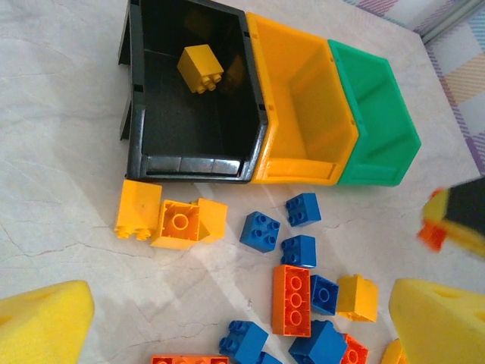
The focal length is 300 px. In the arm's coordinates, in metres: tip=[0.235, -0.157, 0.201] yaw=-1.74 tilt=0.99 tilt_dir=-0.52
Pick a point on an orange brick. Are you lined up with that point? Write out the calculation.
Orange brick: pixel (290, 280)
Spot straight below the gripper: (132, 314)
Gap right in the picture ≈ 0.143 m
Gap up in the picture ≈ 0.032 m
Picture right, in the arm's axes = (cos(yaw), sin(yaw)) = (cos(-1.74), sin(-1.74)) = (-0.168, -0.986)
Picture up, in the arm's axes = (-sin(yaw), cos(yaw)) = (0.986, -0.168)
Move = gap right · picture right + gap up · picture up = 0.143 · (-0.168, -0.986) + 0.032 · (0.986, -0.168) = (0.008, -0.146) m
New position = tip + move = (0.235, -0.157) + (0.008, -0.146) = (0.243, -0.303) m
Length of the move = √(0.008² + (-0.146)²) = 0.146 m
Lined up (within 0.02 m)? 0.146 ≥ 0.02, so no
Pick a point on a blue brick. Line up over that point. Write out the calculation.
Blue brick: pixel (261, 229)
Spot straight below the gripper: (132, 314)
Gap right in the picture ≈ 0.112 m
Gap up in the picture ≈ 0.081 m
Picture right, in the arm's axes = (cos(yaw), sin(yaw)) = (cos(-1.74), sin(-1.74)) = (-0.168, -0.986)
Picture up, in the arm's axes = (-sin(yaw), cos(yaw)) = (0.986, -0.168)
Move = gap right · picture right + gap up · picture up = 0.112 · (-0.168, -0.986) + 0.081 · (0.986, -0.168) = (0.061, -0.124) m
New position = tip + move = (0.235, -0.157) + (0.061, -0.124) = (0.296, -0.281) m
Length of the move = √(0.061² + (-0.124)²) = 0.138 m
Already lined up (within 0.02 m)? 0.138 ≥ 0.02, so no
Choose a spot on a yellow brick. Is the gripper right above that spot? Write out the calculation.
Yellow brick: pixel (199, 67)
Spot straight below the gripper: (132, 314)
Gap right in the picture ≈ 0.027 m
Gap up in the picture ≈ 0.242 m
Picture right, in the arm's axes = (cos(yaw), sin(yaw)) = (cos(-1.74), sin(-1.74)) = (-0.168, -0.986)
Picture up, in the arm's axes = (-sin(yaw), cos(yaw)) = (0.986, -0.168)
Move = gap right · picture right + gap up · picture up = 0.027 · (-0.168, -0.986) + 0.242 · (0.986, -0.168) = (0.234, -0.067) m
New position = tip + move = (0.235, -0.157) + (0.234, -0.067) = (0.469, -0.224) m
Length of the move = √(0.234² + (-0.067)²) = 0.243 m
Lined up (within 0.02 m)? 0.243 ≥ 0.02, so no
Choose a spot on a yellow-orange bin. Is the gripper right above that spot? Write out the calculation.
Yellow-orange bin: pixel (312, 134)
Spot straight below the gripper: (132, 314)
Gap right in the picture ≈ 0.188 m
Gap up in the picture ≈ 0.215 m
Picture right, in the arm's axes = (cos(yaw), sin(yaw)) = (cos(-1.74), sin(-1.74)) = (-0.168, -0.986)
Picture up, in the arm's axes = (-sin(yaw), cos(yaw)) = (0.986, -0.168)
Move = gap right · picture right + gap up · picture up = 0.188 · (-0.168, -0.986) + 0.215 · (0.986, -0.168) = (0.180, -0.221) m
New position = tip + move = (0.235, -0.157) + (0.180, -0.221) = (0.415, -0.378) m
Length of the move = √(0.180² + (-0.221)²) = 0.285 m
Lined up (within 0.02 m)? 0.285 ≥ 0.02, so no
